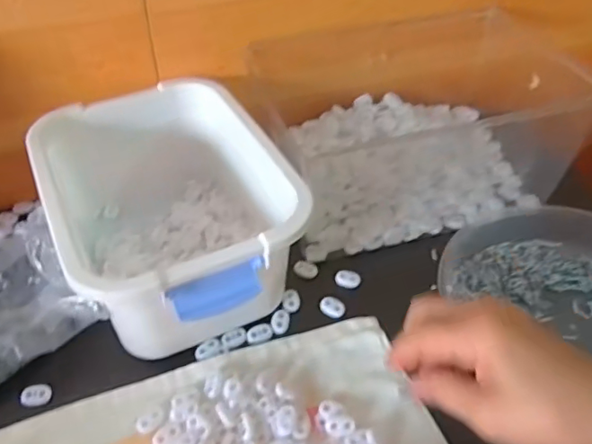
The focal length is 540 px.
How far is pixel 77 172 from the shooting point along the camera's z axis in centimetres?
55.0

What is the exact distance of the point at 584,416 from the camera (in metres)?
0.284

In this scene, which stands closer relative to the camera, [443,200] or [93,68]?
[93,68]

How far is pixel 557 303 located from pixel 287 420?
10.64 inches

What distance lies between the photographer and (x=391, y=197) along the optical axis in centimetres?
57.7

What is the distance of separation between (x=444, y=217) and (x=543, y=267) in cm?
10.4

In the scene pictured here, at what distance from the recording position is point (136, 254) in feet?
1.710

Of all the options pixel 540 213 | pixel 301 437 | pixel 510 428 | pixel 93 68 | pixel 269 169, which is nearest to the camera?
pixel 510 428

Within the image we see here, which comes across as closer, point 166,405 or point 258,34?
point 166,405

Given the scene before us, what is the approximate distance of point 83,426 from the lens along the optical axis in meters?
0.405

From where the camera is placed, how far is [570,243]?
56.6 centimetres

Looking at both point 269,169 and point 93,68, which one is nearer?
point 269,169

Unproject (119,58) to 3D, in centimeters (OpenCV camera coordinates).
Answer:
(-17.2, -15.9, 52.2)

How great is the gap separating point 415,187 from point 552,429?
1.067 feet

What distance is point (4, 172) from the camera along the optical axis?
1.859ft

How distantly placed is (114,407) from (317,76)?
40.3 centimetres

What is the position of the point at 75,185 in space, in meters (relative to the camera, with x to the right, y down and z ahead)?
(-0.229, -0.038, 0.550)

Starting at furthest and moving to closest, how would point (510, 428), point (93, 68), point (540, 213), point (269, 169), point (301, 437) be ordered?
1. point (540, 213)
2. point (93, 68)
3. point (269, 169)
4. point (301, 437)
5. point (510, 428)

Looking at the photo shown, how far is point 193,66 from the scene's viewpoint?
0.558 meters

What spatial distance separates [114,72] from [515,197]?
440 millimetres

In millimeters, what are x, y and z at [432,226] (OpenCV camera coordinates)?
(138, 5, 557)

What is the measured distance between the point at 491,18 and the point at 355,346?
419mm

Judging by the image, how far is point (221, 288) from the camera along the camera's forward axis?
1.323ft
